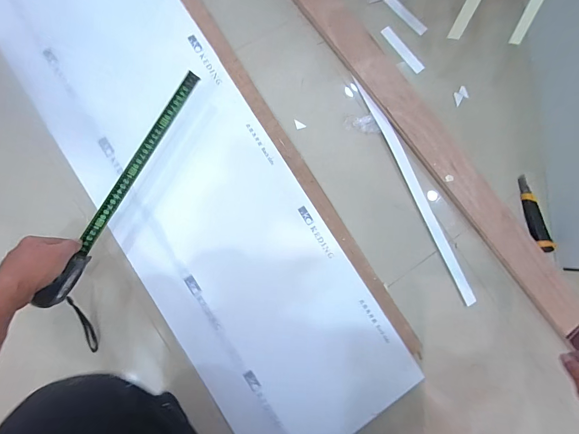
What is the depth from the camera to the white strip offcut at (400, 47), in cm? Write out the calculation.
Edges: (383, 29), (421, 71)
Real size parallel to the image plane ≈ 13.0 cm
Size in the image = √((421 − 383)² + (71 − 29)²) = 57 px
Focal length ≈ 300 px
Distance = focal length × real size ÷ size in the image = 300 × 13.0 ÷ 57 = 68.4 cm
